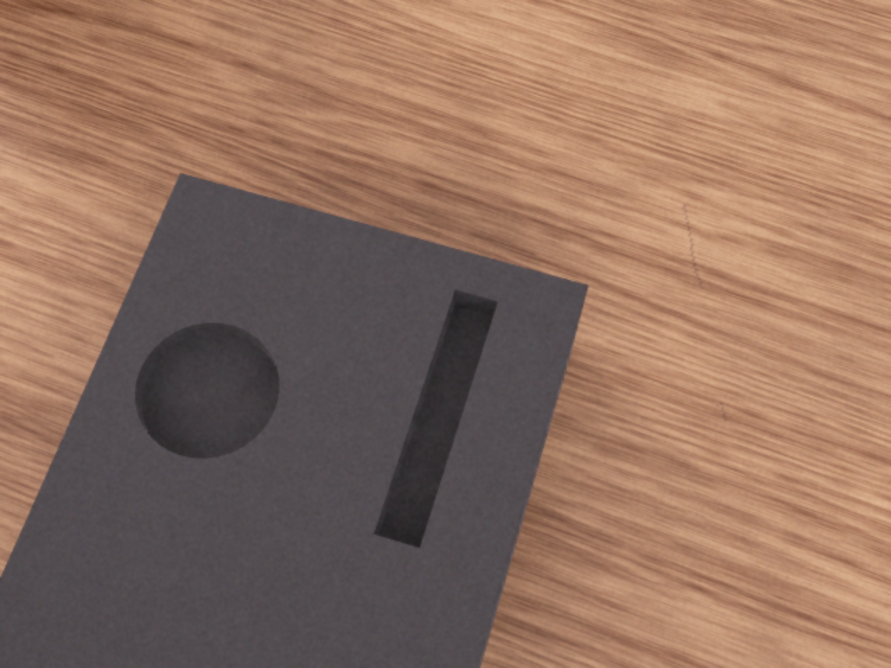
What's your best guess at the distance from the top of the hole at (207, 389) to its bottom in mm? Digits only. 7
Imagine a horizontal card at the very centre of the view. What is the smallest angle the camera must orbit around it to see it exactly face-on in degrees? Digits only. 22
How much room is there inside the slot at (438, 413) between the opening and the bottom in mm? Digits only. 9
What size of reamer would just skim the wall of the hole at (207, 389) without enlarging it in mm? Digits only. 32
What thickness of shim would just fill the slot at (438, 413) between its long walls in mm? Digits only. 10
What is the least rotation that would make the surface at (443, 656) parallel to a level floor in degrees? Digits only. 0
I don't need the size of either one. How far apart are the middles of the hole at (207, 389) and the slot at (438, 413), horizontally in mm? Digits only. 52
